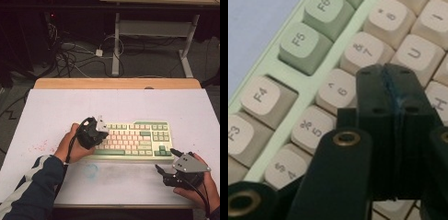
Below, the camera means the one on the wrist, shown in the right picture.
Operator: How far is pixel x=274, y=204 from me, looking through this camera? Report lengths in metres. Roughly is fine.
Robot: Approximately 0.06 m.
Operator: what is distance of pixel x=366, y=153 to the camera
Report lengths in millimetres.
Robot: Approximately 73 mm.
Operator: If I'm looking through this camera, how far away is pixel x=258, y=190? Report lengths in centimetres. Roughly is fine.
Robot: Approximately 7 cm.
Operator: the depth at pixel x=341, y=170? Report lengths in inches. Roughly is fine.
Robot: Approximately 3 in.
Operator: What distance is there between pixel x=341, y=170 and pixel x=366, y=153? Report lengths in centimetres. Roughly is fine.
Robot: Approximately 1 cm.
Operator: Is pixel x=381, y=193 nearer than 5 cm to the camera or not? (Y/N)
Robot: N.
